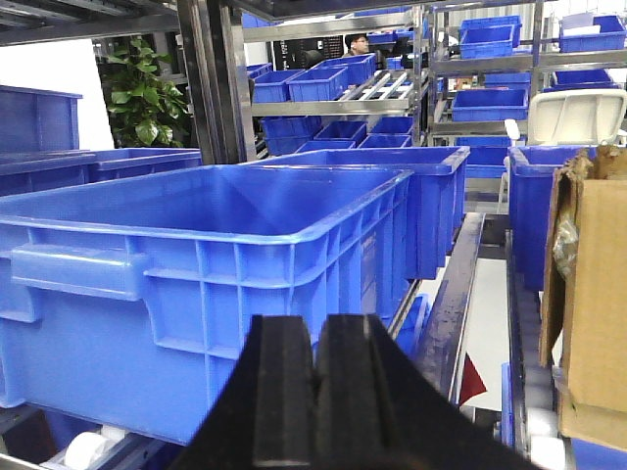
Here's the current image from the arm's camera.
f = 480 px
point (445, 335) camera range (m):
0.49
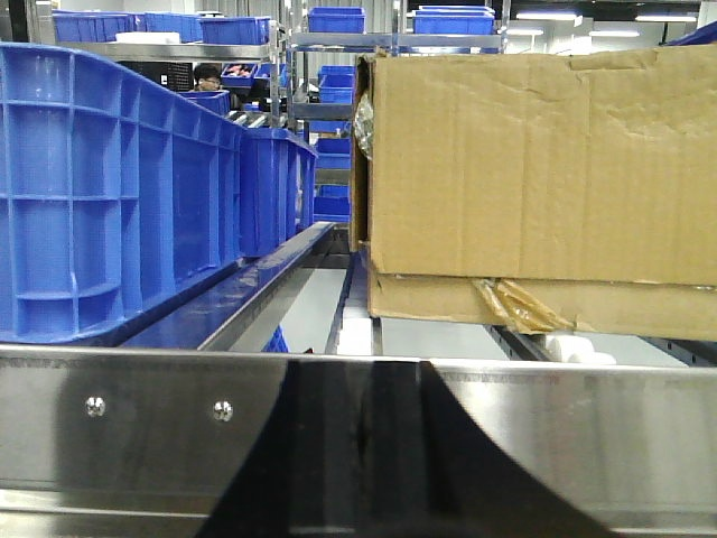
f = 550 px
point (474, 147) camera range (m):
0.39
